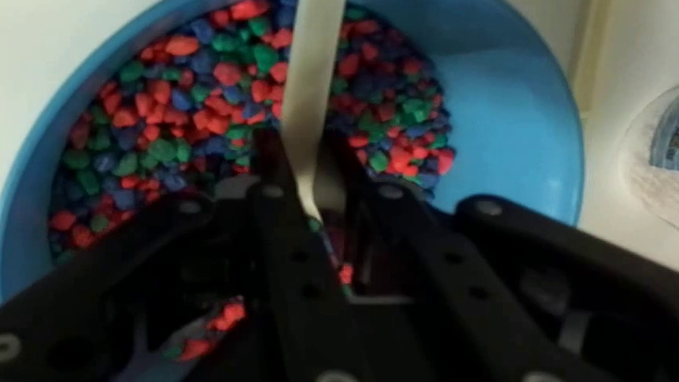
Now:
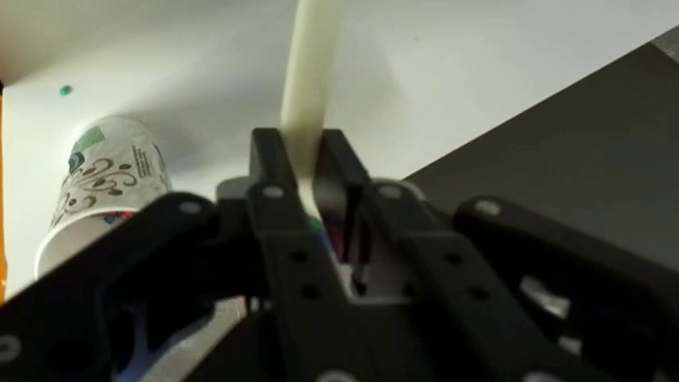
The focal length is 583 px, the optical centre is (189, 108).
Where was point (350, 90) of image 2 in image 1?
out of view
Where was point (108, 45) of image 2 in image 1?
out of view
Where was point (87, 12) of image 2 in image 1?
out of view
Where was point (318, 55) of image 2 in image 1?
moved
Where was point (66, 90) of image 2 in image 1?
out of view
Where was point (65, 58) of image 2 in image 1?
out of view
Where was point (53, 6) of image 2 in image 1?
out of view
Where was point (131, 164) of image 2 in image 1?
out of view
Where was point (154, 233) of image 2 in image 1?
on the gripper
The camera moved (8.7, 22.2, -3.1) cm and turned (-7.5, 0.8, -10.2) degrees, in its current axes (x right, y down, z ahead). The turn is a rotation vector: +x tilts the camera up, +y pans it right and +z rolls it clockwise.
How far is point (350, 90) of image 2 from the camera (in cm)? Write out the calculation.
Match in image 1: out of view, so can't triangulate
Depth by eye ≈ 41.1 cm
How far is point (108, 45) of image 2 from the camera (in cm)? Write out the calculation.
Match in image 1: out of view, so can't triangulate
Depth by eye ≈ 36.9 cm
